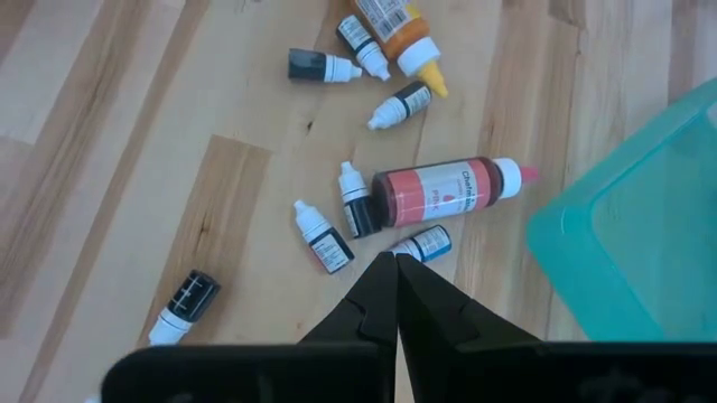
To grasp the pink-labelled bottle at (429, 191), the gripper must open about 3.2 centimeters.
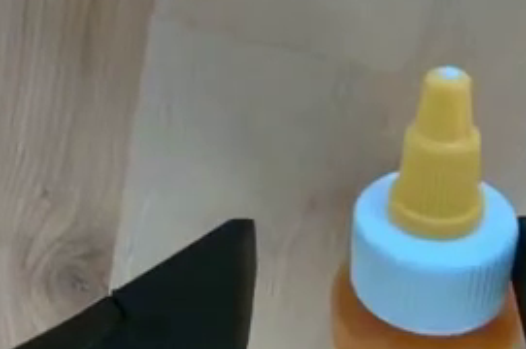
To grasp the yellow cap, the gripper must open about 1.1 centimeters.
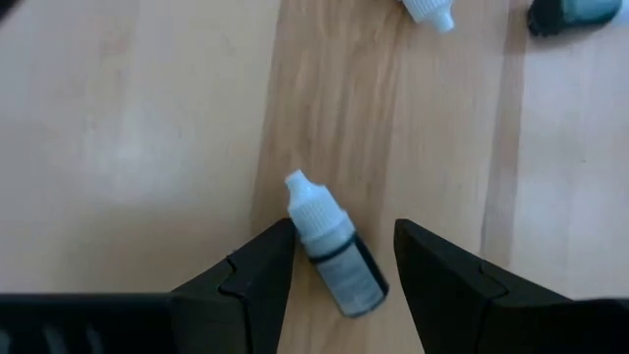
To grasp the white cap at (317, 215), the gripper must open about 1.2 centimeters.
